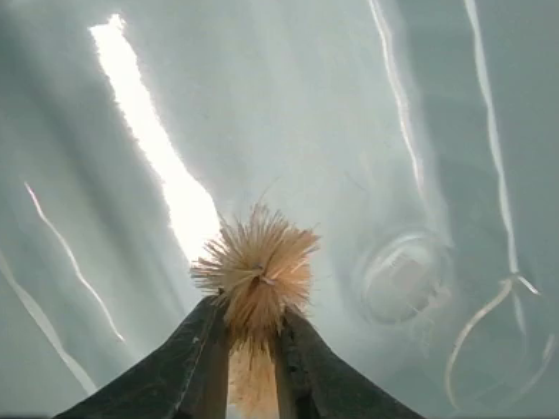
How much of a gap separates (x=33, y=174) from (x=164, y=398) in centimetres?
15.4

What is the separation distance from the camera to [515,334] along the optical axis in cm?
28.2

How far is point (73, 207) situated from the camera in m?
0.226

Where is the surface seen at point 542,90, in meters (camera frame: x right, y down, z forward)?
(0.095, -0.043, 0.228)

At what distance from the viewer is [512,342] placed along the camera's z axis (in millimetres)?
283

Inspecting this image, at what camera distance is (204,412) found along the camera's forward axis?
0.282 ft

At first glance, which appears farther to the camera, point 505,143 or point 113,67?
point 505,143

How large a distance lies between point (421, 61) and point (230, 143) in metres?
0.088

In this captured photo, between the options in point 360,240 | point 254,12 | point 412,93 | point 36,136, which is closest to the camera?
point 36,136

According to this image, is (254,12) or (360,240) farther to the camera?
(360,240)

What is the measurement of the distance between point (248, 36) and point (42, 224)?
106 mm

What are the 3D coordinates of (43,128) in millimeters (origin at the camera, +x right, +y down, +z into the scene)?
(-82, -28, 213)

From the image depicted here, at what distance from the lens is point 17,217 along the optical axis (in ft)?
0.716

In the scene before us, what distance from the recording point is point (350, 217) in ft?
0.956

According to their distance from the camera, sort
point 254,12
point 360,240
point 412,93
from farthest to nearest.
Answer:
point 360,240, point 412,93, point 254,12

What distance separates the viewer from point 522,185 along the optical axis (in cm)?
25.7

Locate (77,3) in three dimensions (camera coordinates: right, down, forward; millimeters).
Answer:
(-68, -69, 206)

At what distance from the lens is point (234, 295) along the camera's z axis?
0.134m

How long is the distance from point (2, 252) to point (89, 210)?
35mm

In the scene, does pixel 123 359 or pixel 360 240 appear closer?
pixel 123 359

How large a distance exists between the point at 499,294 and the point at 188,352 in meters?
0.218

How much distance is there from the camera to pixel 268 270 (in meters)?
0.136

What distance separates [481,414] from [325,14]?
188mm
